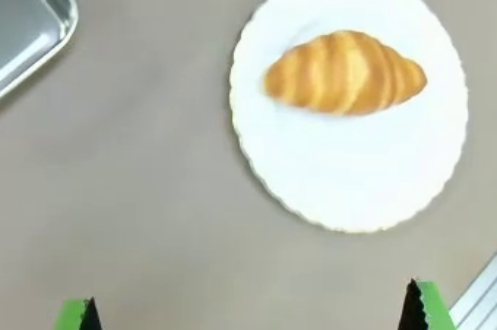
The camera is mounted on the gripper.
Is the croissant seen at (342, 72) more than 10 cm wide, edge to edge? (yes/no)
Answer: No
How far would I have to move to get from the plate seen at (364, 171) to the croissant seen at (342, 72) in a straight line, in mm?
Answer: Roughly 94 mm
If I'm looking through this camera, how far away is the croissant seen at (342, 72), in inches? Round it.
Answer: Roughly 15 in
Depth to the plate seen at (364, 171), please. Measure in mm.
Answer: Roughly 435 mm
